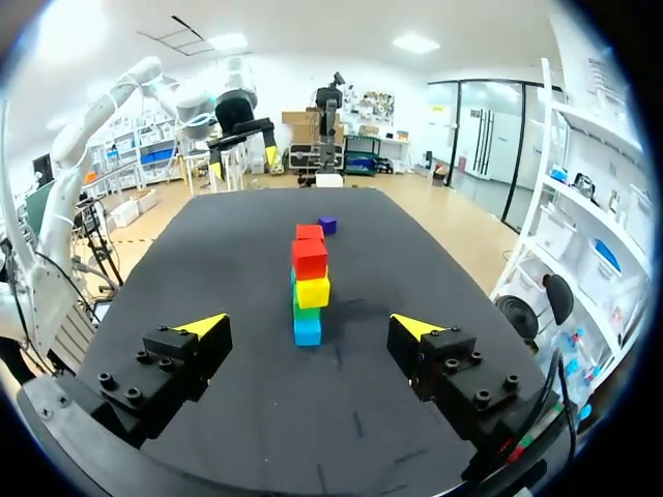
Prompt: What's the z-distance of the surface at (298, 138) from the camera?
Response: Approximately 357 cm

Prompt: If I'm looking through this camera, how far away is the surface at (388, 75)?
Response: Approximately 347 cm

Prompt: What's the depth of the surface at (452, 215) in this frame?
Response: Approximately 258 cm

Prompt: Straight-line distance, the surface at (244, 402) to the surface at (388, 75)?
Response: Approximately 519 cm

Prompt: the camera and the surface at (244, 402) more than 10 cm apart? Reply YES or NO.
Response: YES

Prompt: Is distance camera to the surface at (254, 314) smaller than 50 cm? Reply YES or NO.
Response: YES

